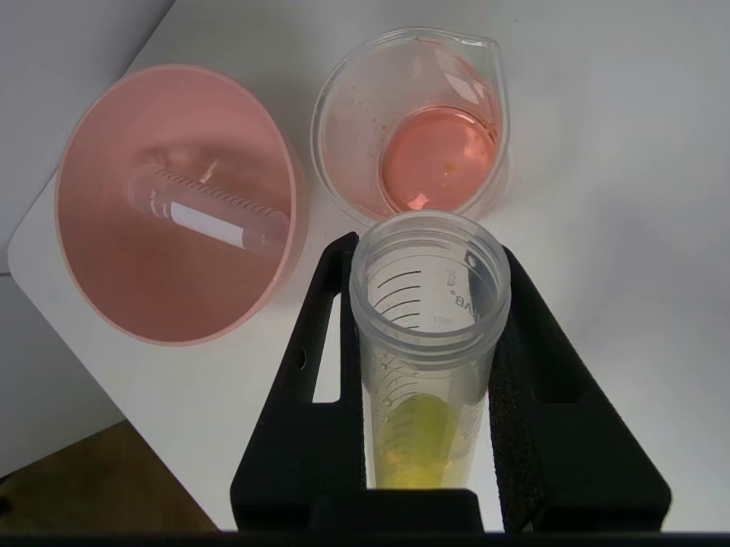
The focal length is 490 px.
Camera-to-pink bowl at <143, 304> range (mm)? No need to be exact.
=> 296 mm
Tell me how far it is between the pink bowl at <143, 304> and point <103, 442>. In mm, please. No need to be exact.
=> 1227 mm
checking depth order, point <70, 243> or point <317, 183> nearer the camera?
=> point <70, 243>
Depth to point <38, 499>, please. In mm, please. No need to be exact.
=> 1385 mm
